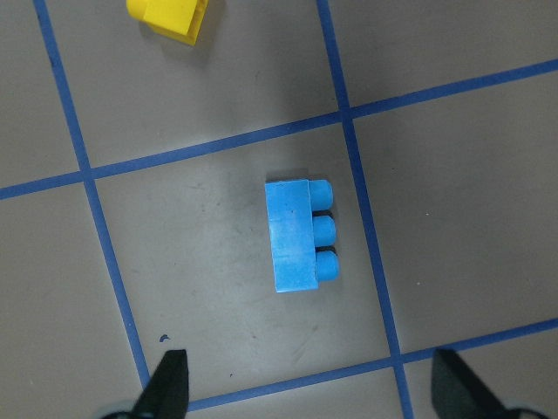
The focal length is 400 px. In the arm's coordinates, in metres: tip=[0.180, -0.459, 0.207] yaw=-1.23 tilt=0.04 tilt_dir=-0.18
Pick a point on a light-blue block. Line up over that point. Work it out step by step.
Light-blue block: at (297, 231)
Where the gripper would land: (293, 261)
Offset right in the picture: about 0.004 m
Offset up in the picture: about 0.026 m
Picture right, in the arm's axes = (cos(yaw), sin(yaw)) = (cos(-1.23), sin(-1.23)) = (0.334, -0.942)
Picture up, in the arm's axes = (-sin(yaw), cos(yaw)) = (0.942, 0.334)
Move = offset right * picture right + offset up * picture up = 0.004 * (0.334, -0.942) + 0.026 * (0.942, 0.334) = (0.026, 0.005) m
New position = tip + move = (0.180, -0.459) + (0.026, 0.005) = (0.206, -0.454) m
Distance to move = sqrt(0.026^2 + 0.005^2) = 0.026 m
Lined up to begin with (within 0.02 m)? 0.026 >= 0.02, so no
